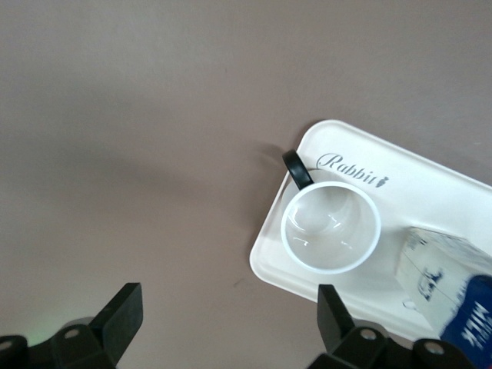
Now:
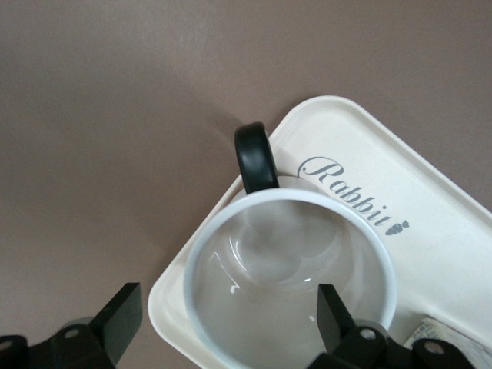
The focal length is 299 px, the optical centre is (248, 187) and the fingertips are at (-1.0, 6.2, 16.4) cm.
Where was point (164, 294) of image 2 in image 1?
[257, 256]
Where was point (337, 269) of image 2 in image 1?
[353, 214]
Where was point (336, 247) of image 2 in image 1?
[349, 202]
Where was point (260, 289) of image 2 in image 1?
[312, 236]
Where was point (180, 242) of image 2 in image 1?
[259, 224]
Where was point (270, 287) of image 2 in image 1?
[318, 234]
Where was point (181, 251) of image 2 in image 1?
[261, 229]
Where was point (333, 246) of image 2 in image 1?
[347, 202]
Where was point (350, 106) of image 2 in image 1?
[338, 123]
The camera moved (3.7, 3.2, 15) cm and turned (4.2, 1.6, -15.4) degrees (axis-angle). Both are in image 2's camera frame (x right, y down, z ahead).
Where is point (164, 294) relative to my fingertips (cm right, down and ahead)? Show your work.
Match in image 1: (257, 256)
Lens distortion: small
With the camera's turn undone = (257, 256) rotated by (-4.2, -1.6, 15.4) degrees = (227, 278)
Shift in x = 227 - 164 = 63 px
Pixels from centre = 227 - 248 = -21 px
Depth = (focal length × move right - pixels from centre × move ahead) / shift = (299 × 3.7 - (-21) × 15) / 63 = (1106.3 - (-315)) / 63 = 1421.3 / 63 = 22.6 cm
Right of the camera = (x - centre x) × depth / focal length = (164 - 248) × 22.6 / 299 = -6.3 cm
Down from the camera = (y - centre y) × depth / focal length = (294 - 187) × 22.6 / 299 = 8.1 cm
From the fingertips = (right, down, depth) - fingertips = (-6.3, 8.1, 22.6) - (-1.0, 6.2, 16.4) = (-5.3, 1.9, 6.2) cm
Between the fingers? no
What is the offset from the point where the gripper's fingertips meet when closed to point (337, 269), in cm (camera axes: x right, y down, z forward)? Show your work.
Match in image 1: (353, 214)
Lens distortion: small
With the camera's turn undone = (353, 214) rotated by (-4.2, -1.6, 15.4) degrees = (331, 262)
Shift in y = 262 - 269 = -7 px, too small to triangulate
Depth ≈ 20.1 cm
Right of the camera = (x - centre x) × depth / focal length = (337 - 248) × 20.1 / 299 = 6.0 cm
Down from the camera = (y - centre y) × depth / focal length = (269 - 187) × 20.1 / 299 = 5.5 cm
From the fingertips = (right, down, depth) - fingertips = (6.0, 5.5, 20.1) - (-1.0, 6.2, 16.4) = (7.0, -0.7, 3.7) cm
Between the fingers? no
